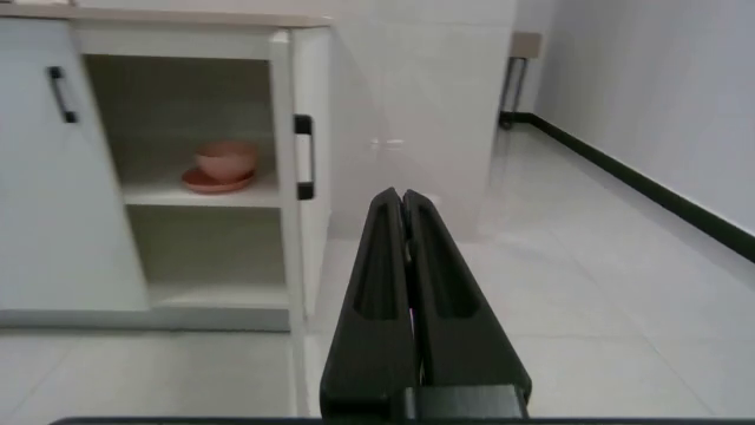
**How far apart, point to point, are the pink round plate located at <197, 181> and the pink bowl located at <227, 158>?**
Around 0.090 m, point to point.

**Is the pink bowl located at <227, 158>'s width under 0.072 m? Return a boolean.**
False

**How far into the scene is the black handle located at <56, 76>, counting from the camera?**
Approximately 0.684 m.

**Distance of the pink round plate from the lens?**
The depth is 0.860 m.

